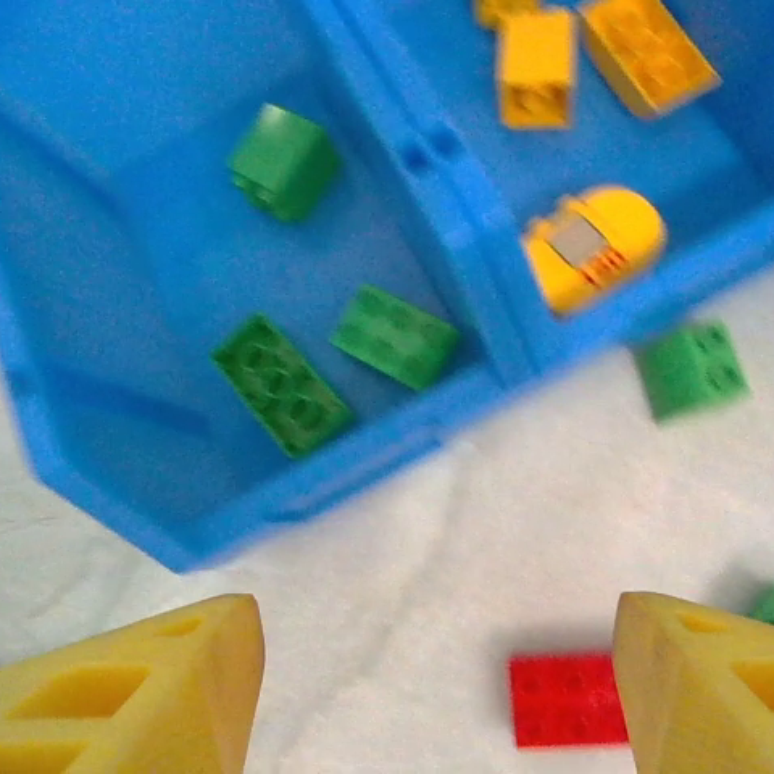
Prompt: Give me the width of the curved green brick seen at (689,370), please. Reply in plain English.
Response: Side to side, the width of the curved green brick seen at (689,370) is about 3.8 centimeters.

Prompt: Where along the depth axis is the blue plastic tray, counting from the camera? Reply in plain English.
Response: In camera coordinates, the blue plastic tray has a depth of 31.1 centimeters.

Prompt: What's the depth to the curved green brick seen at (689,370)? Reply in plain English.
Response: The range from the camera to the curved green brick seen at (689,370) is 24.9 centimeters.

